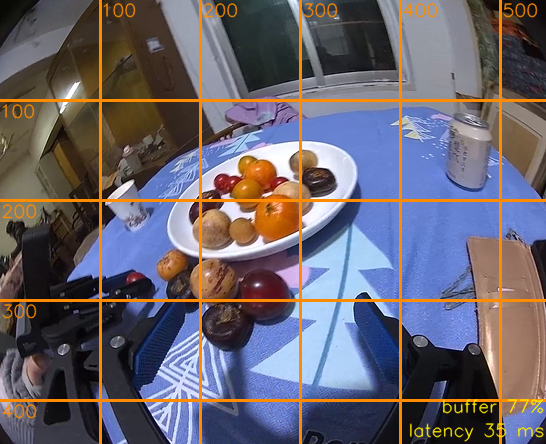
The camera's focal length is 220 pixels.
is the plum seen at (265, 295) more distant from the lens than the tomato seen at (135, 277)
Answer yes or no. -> no
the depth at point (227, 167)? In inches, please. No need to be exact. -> 15
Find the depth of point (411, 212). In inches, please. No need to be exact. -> 8
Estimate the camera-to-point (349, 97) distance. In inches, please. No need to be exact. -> 44
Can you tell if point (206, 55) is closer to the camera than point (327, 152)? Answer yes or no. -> no
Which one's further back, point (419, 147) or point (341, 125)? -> point (341, 125)
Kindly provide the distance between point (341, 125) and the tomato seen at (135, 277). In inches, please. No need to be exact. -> 19
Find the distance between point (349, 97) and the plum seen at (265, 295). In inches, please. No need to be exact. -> 53
